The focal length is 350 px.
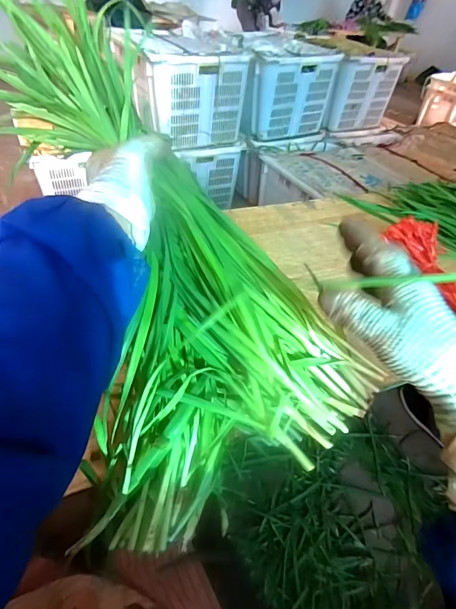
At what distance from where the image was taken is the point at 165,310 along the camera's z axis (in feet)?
1.047

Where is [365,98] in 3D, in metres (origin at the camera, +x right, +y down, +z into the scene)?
(0.778, -1.163, 1.996)

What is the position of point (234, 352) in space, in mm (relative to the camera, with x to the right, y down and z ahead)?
(6, 41, 298)

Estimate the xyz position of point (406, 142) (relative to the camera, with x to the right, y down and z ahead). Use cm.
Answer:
(101.9, -92.0, 201.0)

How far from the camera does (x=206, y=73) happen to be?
1.438 metres

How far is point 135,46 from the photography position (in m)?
1.399

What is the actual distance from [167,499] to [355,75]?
2.186 metres

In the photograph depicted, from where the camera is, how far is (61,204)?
9.49 inches

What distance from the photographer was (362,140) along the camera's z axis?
83.26 inches

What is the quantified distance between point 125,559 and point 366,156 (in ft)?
6.398

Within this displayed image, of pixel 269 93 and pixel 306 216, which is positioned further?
pixel 269 93

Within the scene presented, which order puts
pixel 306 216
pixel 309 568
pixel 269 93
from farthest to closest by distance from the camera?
pixel 269 93
pixel 309 568
pixel 306 216

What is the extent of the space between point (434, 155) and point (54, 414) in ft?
7.510

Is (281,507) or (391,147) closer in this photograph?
(281,507)

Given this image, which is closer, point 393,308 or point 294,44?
point 393,308

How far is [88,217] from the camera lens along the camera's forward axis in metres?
0.238

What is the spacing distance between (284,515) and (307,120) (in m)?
1.842

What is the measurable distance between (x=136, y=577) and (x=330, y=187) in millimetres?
1441

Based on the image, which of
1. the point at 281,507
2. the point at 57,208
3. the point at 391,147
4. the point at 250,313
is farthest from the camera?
the point at 391,147

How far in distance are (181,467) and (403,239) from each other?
53.7 cm

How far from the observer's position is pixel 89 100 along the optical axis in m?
0.329

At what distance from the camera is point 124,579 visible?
1.376 feet

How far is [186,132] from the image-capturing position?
1.592 metres
